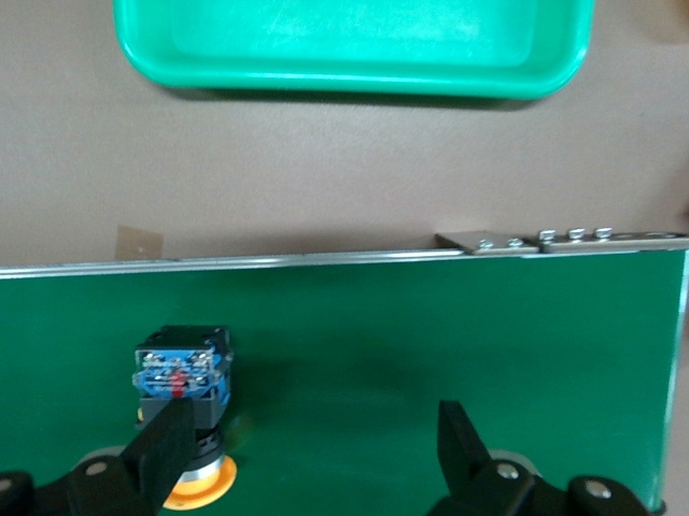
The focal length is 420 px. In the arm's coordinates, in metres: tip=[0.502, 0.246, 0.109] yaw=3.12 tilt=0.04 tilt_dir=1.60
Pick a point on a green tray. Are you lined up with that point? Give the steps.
Green tray: pixel (515, 48)
Where the gripper would land: (324, 366)
Offset right in the image ≈ 0.113 m
Offset up in the image ≈ 0.167 m
Image right, in the arm's axes = (cos(yaw), sin(yaw)) = (cos(3.12), sin(3.12)) = (-1.000, 0.022)
Image up, in the arm's axes = (-sin(yaw), cos(yaw)) = (-0.022, -1.000)
Move = offset right × image right + offset up × image up = 0.113 × (-1.000, 0.022) + 0.167 × (-0.022, -1.000) = (-0.117, -0.165) m
Target = tip + move = (0.502, 0.246) + (-0.117, -0.165) = (0.385, 0.081) m
Length of the move = √((-0.117)² + (-0.165)²) = 0.202 m
Lined up (within 0.02 m)? 0.202 ≥ 0.02, so no
